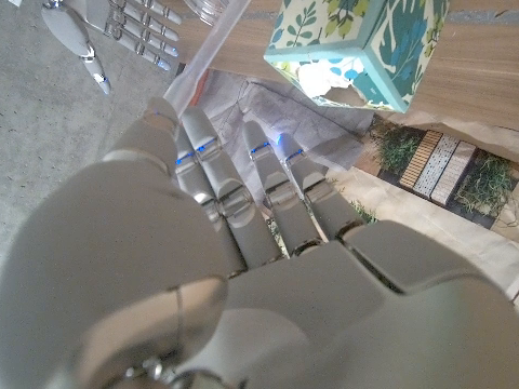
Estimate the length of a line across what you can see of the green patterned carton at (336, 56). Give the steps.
Actual span ≈ 15.7 cm
Edge pixels: (264, 56), (429, 56)
Apparent span = 429 − 264 = 165 px
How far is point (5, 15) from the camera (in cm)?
60.2
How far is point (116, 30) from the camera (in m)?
0.387
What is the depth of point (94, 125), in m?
0.830
